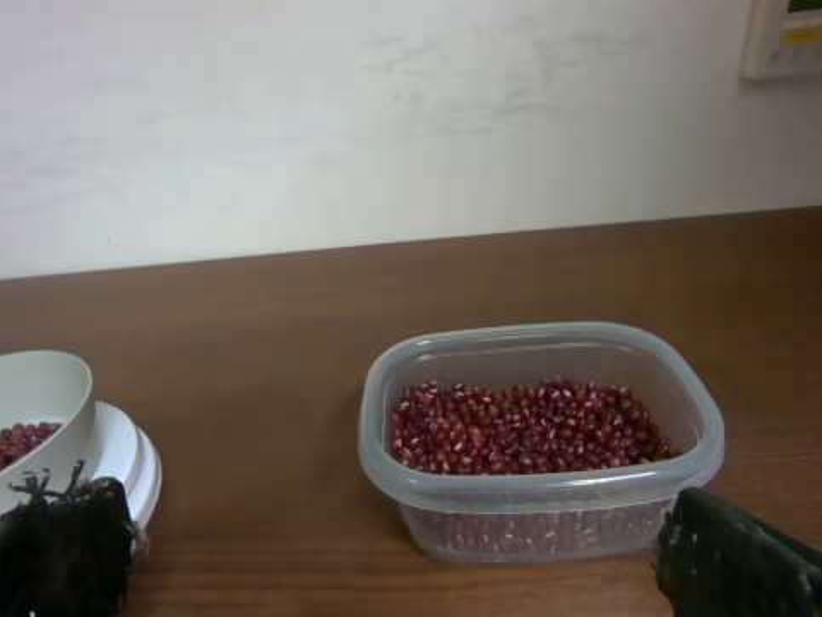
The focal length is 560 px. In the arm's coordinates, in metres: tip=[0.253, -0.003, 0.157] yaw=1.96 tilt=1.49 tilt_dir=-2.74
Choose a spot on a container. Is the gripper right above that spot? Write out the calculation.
Container: pixel (577, 515)
Where the gripper would land: below the image
Error right in the image ≈ 0.060 m
Error up in the image ≈ 0.096 m
Image right, in the arm's axes = (cos(yaw), sin(yaw)) = (cos(1.96), sin(1.96)) = (-0.379, 0.925)
Image up, in the arm's axes = (-sin(yaw), cos(yaw)) = (-0.925, -0.379)
Move = error right × image right + error up × image up = 0.060 × (-0.379, 0.925) + 0.096 × (-0.925, -0.379) = (-0.112, 0.019) m
Target = tip + move = (0.253, -0.003) + (-0.112, 0.019) = (0.141, 0.016) m
Distance to move = √((-0.112)² + 0.019²) = 0.114 m
Lined up (within 0.02 m)? 0.114 ≥ 0.02, so no
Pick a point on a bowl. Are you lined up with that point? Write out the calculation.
Bowl: pixel (26, 386)
Where the gripper would land: below the image
Error right in the image ≈ -0.235 m
Error up in the image ≈ 0.193 m
Image right, in the arm's axes = (cos(yaw), sin(yaw)) = (cos(1.96), sin(1.96)) = (-0.379, 0.925)
Image up, in the arm's axes = (-sin(yaw), cos(yaw)) = (-0.925, -0.379)
Move = error right × image right + error up × image up = -0.235 × (-0.379, 0.925) + 0.193 × (-0.925, -0.379) = (-0.089, -0.291) m
Target = tip + move = (0.253, -0.003) + (-0.089, -0.291) = (0.164, -0.294) m
Distance to move = √((-0.089)² + (-0.291)²) = 0.304 m
Lined up (within 0.02 m)? 0.304 ≥ 0.02, so no
